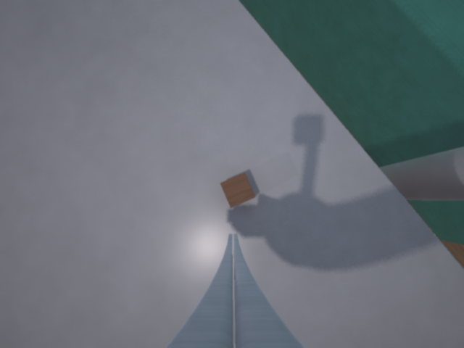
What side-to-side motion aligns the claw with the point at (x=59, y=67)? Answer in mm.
Something like 272 mm to the left.
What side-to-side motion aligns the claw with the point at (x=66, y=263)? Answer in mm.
Something like 236 mm to the left.
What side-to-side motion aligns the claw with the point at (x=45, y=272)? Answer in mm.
Something like 267 mm to the left.
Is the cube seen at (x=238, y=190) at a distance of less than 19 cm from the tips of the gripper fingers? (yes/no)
Yes
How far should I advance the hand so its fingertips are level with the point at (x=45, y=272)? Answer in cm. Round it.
I'd say 12 cm.
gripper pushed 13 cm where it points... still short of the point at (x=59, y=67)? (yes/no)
Yes
